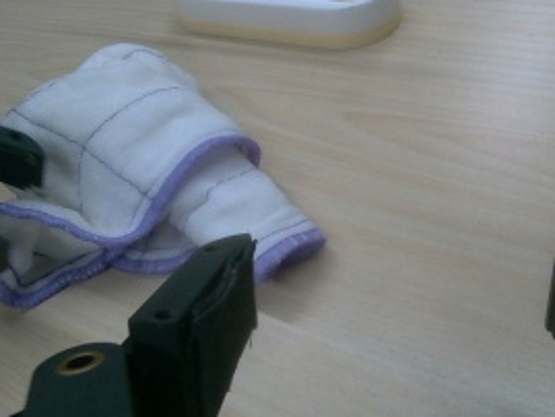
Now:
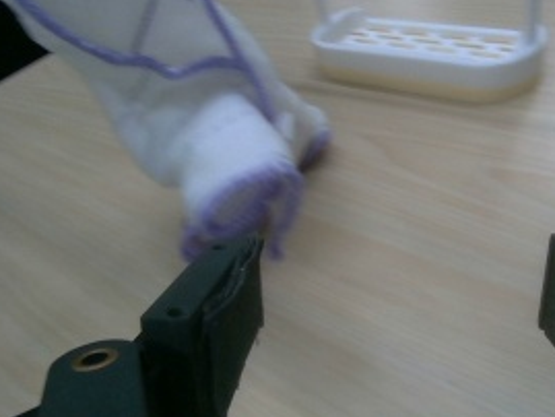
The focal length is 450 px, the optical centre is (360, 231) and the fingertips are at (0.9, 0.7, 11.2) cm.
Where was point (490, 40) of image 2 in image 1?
out of view
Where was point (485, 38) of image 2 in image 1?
out of view
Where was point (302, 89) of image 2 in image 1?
[161, 44]
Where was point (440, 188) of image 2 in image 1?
[296, 135]
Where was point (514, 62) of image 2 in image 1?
[369, 5]
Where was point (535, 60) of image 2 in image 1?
[391, 4]
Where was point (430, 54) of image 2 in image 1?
[288, 1]
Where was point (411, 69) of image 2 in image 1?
[270, 17]
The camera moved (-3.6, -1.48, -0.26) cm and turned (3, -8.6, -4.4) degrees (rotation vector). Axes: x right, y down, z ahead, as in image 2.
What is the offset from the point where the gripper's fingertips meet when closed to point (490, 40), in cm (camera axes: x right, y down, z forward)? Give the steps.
In image 1: out of view, so can't triangulate
Depth by eye ≈ 29.8 cm
Right of the camera = (x - centre x) * depth / focal length = (490 - 360) * 29.8 / 450 = 8.6 cm
Down from the camera = (y - centre y) * depth / focal length = (40 - 231) * 29.8 / 450 = -12.6 cm
From the fingertips = (right, down, depth) - fingertips = (8.6, -12.6, 29.8) - (0.9, 0.7, 11.2) = (7.7, -13.3, 18.6) cm
Would the fingertips close on that exact spot? no
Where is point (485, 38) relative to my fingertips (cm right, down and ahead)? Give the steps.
In image 1: out of view, so can't triangulate
Depth by eye ≈ 30.1 cm
Right of the camera ≈ 8.5 cm
Down from the camera ≈ -13.0 cm
From the fingertips = (right, down, depth) - fingertips = (8.5, -13.0, 30.1) - (0.9, 0.7, 11.2) = (7.6, -13.7, 18.9) cm
Would the fingertips close on that exact spot? no
